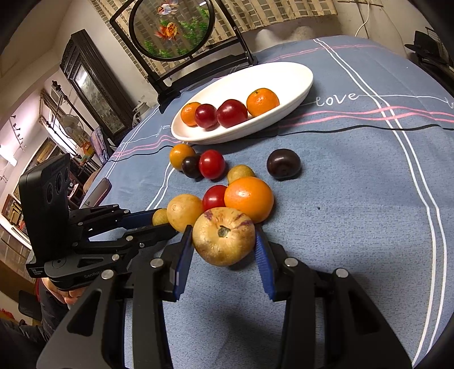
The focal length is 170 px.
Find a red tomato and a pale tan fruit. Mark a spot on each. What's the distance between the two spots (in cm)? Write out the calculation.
Red tomato: at (212, 164), depth ≈ 18.4 cm
Pale tan fruit: at (223, 232), depth ≈ 10.1 cm
Difference in the image plane ≈ 5.1 cm
Depth difference = 18.4 − 10.1 = 8.3 cm
Distance = √(difference in the image plane² + depth difference²) = √(5.1² + 8.3²) = 9.7 cm
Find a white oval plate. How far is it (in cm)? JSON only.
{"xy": [290, 81], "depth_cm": 24.5}
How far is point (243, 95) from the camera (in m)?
0.297
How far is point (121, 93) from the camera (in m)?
1.260
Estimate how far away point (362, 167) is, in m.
0.116
